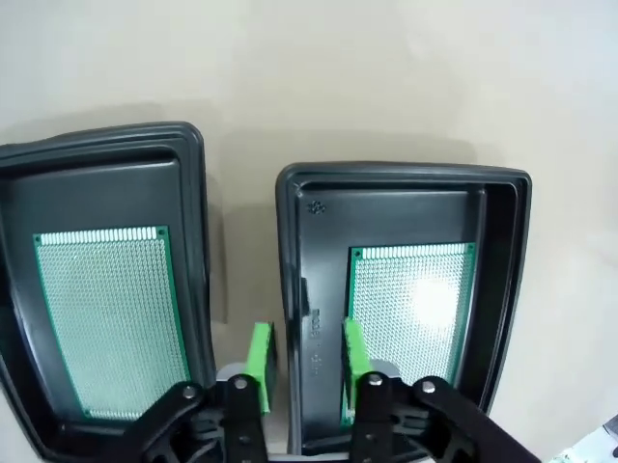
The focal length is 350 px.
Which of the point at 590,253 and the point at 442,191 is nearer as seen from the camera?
the point at 442,191

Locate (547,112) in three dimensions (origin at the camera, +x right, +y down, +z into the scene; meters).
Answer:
(0.166, -0.086, 0.191)

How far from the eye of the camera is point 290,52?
6.05 inches

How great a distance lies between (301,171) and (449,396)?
9.2 centimetres

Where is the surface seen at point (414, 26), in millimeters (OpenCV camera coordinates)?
(58, -116, 162)

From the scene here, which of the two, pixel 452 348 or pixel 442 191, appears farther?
pixel 452 348

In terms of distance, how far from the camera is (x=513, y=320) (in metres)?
0.180

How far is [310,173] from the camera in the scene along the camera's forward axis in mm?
127

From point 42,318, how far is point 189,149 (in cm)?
13.5

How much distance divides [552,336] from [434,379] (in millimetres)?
222

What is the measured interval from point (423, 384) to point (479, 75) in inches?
6.89

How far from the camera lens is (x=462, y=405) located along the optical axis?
87mm

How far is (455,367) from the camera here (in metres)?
0.211

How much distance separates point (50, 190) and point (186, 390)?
12.4 centimetres

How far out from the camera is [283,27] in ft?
0.492

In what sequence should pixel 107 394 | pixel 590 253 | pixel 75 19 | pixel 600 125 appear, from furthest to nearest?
pixel 590 253 → pixel 600 125 → pixel 107 394 → pixel 75 19

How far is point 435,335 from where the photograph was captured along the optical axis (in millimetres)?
202

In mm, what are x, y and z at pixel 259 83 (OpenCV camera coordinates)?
(-24, -73, 154)

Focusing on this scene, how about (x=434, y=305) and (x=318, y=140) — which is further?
(x=434, y=305)

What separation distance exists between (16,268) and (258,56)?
17.3cm

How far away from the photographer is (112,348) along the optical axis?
16.6cm

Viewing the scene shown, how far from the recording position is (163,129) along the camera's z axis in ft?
0.401

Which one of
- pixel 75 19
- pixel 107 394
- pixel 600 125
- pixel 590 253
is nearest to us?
pixel 75 19
